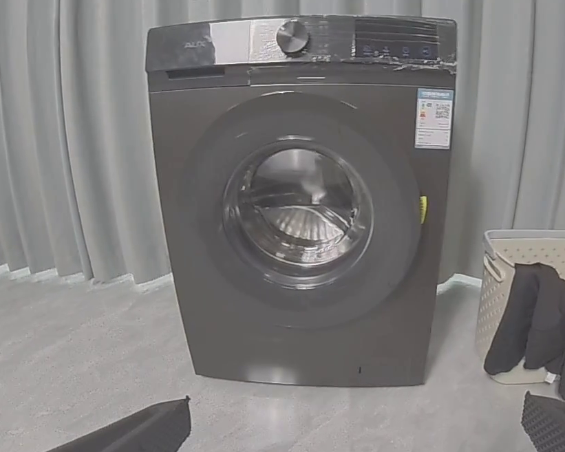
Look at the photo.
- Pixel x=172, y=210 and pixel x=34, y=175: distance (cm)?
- Around 107.7 cm, point to point.
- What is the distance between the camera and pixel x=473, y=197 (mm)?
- The depth is 1193 mm.
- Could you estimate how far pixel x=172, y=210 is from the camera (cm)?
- Looks like 75.4 cm.
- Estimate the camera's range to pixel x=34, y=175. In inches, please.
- 55.3 in, roughly.
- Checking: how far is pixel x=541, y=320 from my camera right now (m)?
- Depth: 0.614 m.
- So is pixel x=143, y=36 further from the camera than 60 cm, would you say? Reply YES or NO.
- YES
